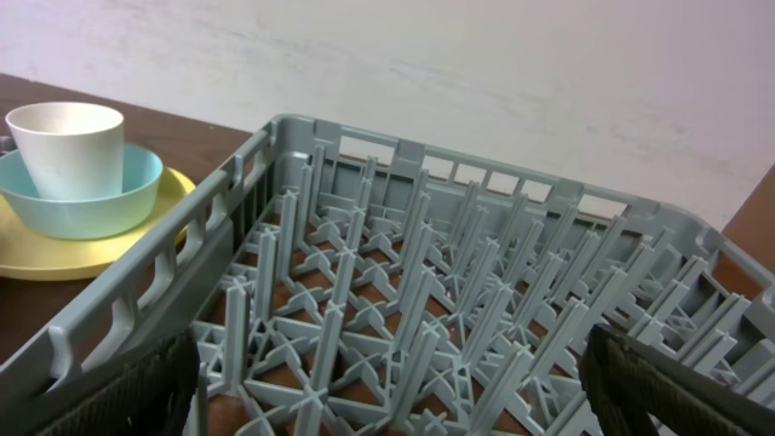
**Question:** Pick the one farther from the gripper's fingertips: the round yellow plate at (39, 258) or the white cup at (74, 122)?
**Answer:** the white cup

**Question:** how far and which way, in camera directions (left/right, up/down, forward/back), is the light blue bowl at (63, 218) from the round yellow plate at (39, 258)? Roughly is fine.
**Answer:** right: 2 cm, up: 3 cm, forward: 0 cm

